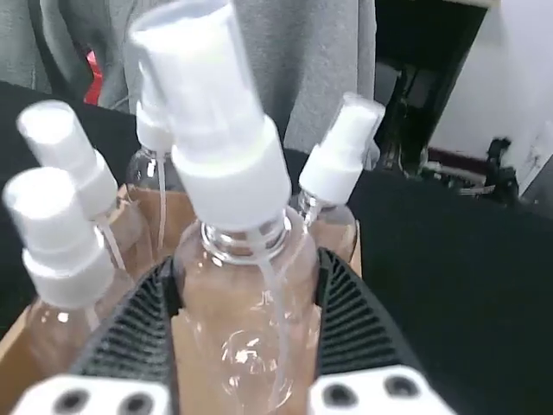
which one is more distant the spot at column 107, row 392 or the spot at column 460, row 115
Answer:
spot at column 460, row 115
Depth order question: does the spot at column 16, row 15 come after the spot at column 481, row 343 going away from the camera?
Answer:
Yes.
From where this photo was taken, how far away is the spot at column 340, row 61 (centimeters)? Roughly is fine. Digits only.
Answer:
42
